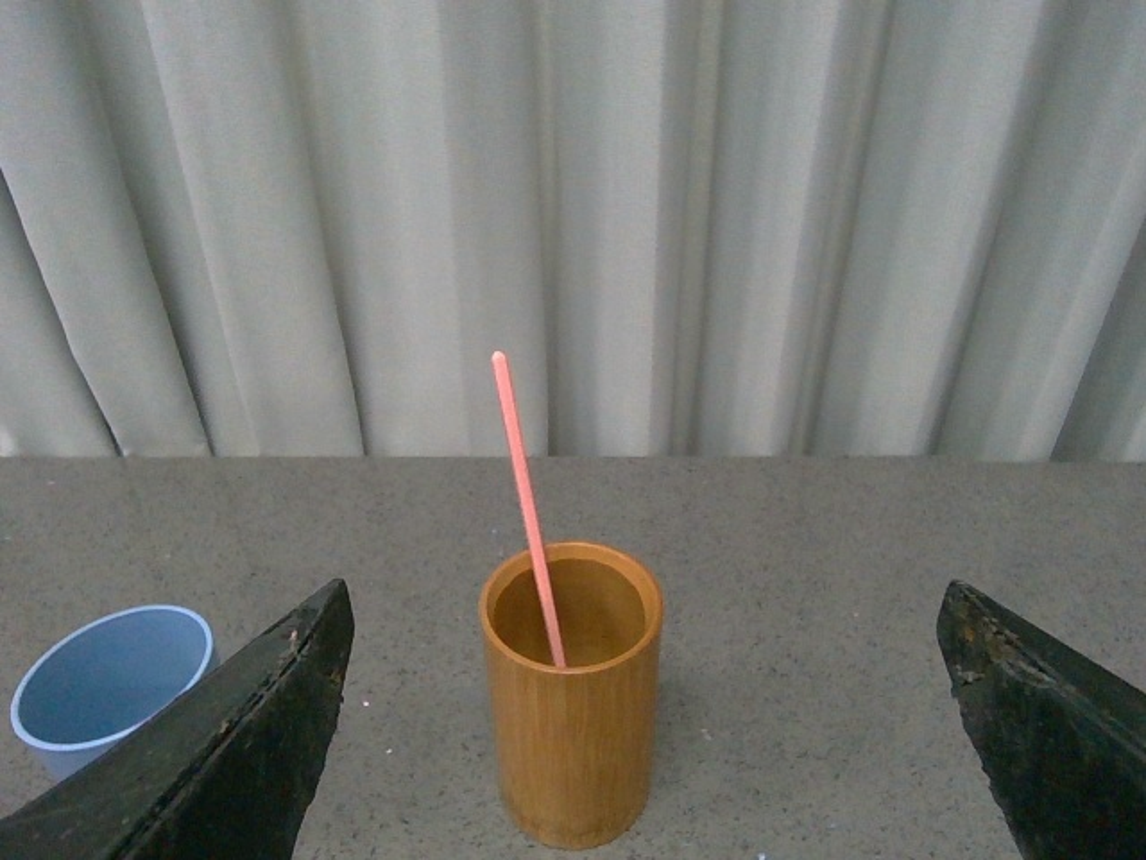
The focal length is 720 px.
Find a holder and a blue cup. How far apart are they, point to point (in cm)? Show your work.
Holder: at (573, 703), depth ≈ 28.7 cm
Blue cup: at (102, 685), depth ≈ 34.4 cm
Offset across the image ≈ 23.0 cm
Depth offset = 34.4 − 28.7 = 5.7 cm
Distance = √(offset across the image² + depth offset²) = √(23.0² + 5.7²) = 23.7 cm
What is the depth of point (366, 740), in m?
0.399
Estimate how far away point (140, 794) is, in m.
0.062
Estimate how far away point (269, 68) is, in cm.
49.3
